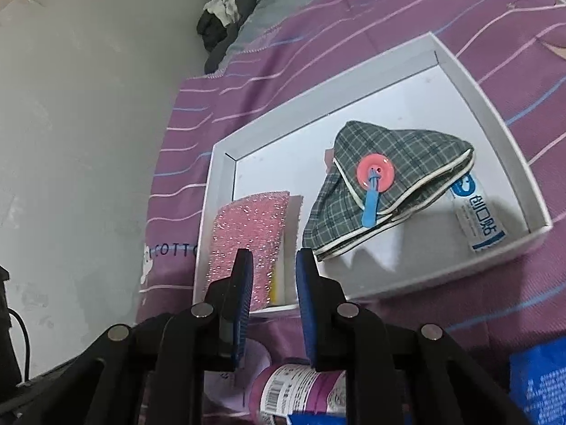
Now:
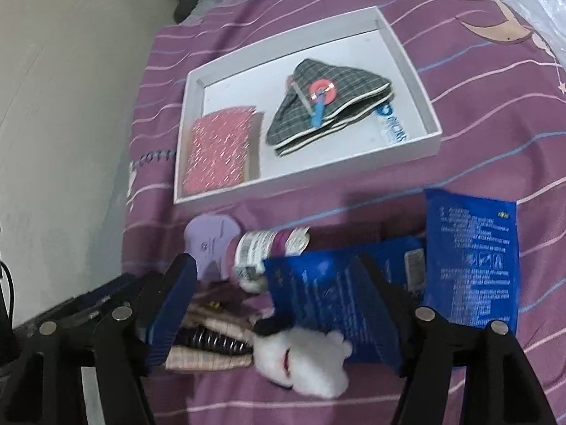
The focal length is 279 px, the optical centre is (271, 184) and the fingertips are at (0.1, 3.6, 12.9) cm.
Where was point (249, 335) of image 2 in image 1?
out of view
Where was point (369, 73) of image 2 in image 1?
[440, 136]
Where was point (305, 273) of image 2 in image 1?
out of view
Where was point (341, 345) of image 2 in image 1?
out of view
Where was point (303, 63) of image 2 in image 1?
[346, 127]
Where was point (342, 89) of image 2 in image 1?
[403, 166]
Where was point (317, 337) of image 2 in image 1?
out of view
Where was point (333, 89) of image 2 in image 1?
[391, 168]
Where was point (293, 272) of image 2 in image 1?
out of view
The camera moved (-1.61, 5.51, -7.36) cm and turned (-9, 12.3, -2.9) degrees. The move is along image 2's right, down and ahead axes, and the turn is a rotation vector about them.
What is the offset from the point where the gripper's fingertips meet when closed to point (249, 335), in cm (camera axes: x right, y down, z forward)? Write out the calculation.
In image 1: out of view, so can't triangulate
Depth by eye ~ 19.1 cm
Right of the camera ~ -1.7 cm
Down from the camera ~ 11.5 cm
From the fingertips = (right, down, depth) - fingertips = (-1.7, 11.5, 19.1) - (0.1, 3.6, 12.9) = (-1.8, 7.9, 6.2) cm
Between the fingers? no
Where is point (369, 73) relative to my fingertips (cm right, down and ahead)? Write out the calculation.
In image 1: (440, 136)
Lens distortion: too large to triangulate
Depth by eye ~ 23.5 cm
Right of the camera ~ 9.1 cm
Down from the camera ~ -10.4 cm
From the fingertips = (right, down, depth) - fingertips = (9.1, -10.4, 23.5) - (0.1, 3.6, 12.9) = (9.0, -14.0, 10.6) cm
Between the fingers? no
